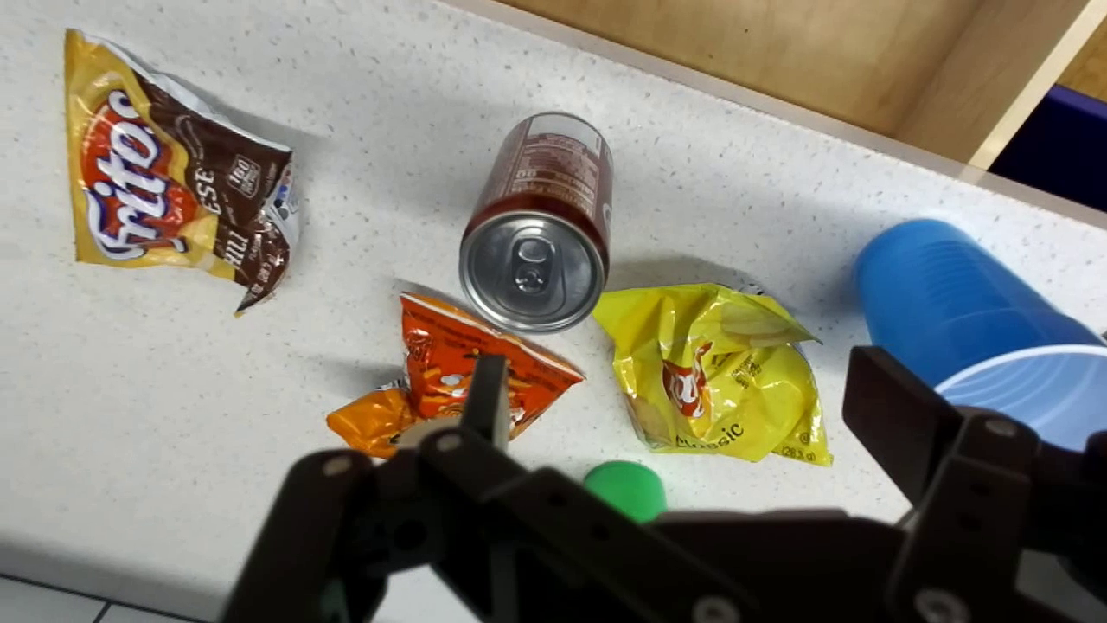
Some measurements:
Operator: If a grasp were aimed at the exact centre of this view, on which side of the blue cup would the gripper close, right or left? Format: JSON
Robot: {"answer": "left"}
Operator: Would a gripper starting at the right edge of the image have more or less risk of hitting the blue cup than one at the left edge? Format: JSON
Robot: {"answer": "more"}
